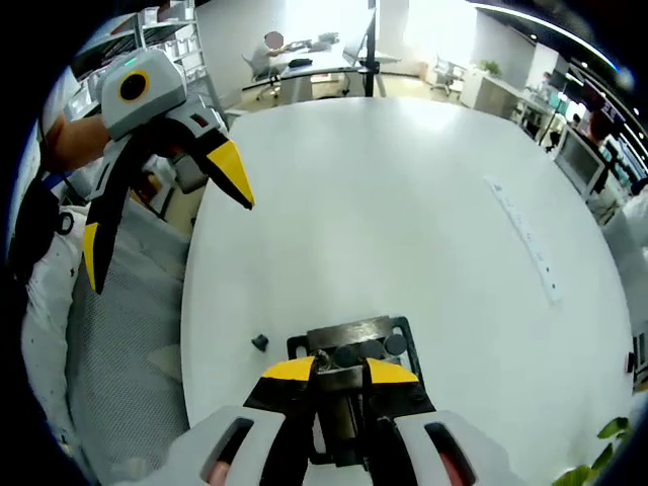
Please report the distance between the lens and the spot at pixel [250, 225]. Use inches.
12.2 inches.
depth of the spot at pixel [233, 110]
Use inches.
39.8 inches.
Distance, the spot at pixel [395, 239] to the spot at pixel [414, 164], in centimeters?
19.3 centimeters.
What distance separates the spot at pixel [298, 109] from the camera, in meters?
0.517 meters.
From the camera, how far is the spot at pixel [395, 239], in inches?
11.4 inches.
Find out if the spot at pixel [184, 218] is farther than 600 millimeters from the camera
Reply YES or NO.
YES.
